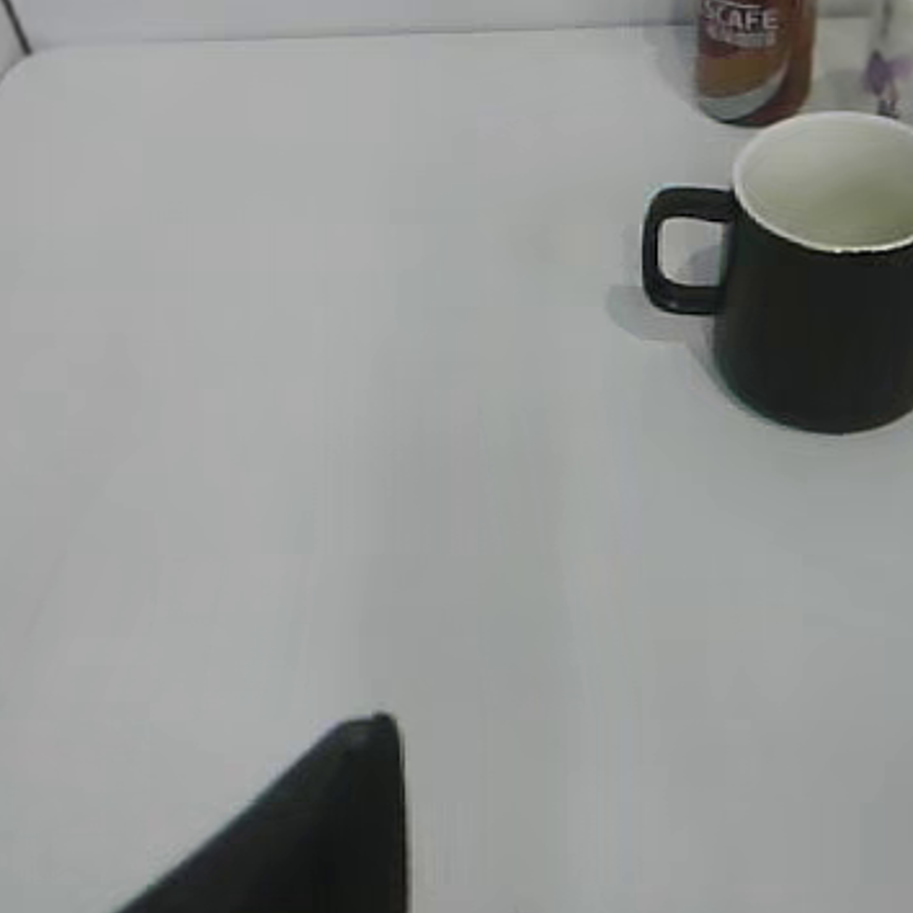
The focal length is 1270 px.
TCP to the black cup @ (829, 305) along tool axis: 32 cm.
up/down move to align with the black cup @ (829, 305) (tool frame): Down: 3 cm.
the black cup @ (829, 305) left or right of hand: Right.
